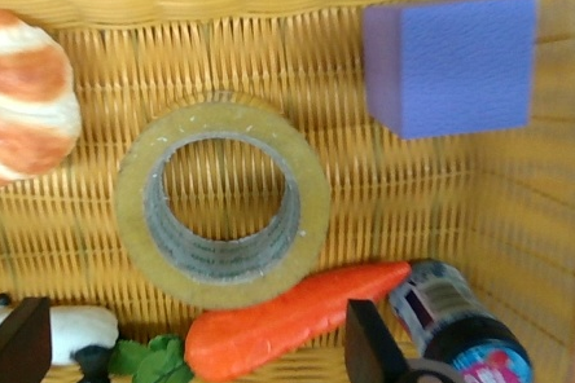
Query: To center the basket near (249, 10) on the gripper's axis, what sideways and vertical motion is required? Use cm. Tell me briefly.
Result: The gripper should go 2.1 cm right and 12.2 cm up.
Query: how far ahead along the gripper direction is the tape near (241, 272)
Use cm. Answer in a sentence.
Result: Along the tool axis, the tape near (241, 272) sits beyond the tool tip by 10.9 cm.
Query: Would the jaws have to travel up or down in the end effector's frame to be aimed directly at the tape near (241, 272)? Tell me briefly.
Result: Move down.
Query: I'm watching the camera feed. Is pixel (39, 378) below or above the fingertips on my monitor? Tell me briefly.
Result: Pixel (39, 378) appears below the fingertips in the image.
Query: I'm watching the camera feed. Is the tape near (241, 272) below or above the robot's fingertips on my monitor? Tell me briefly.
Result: In the image, the tape near (241, 272) is above the robot's fingertips.
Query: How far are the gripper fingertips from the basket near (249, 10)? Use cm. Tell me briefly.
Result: The basket near (249, 10) lies roughly 17.5 cm from the fingertips.
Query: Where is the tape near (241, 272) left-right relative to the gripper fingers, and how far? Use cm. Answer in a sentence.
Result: The sideways correction needed to align the end effector with the tape near (241, 272) is 1.7 cm right.
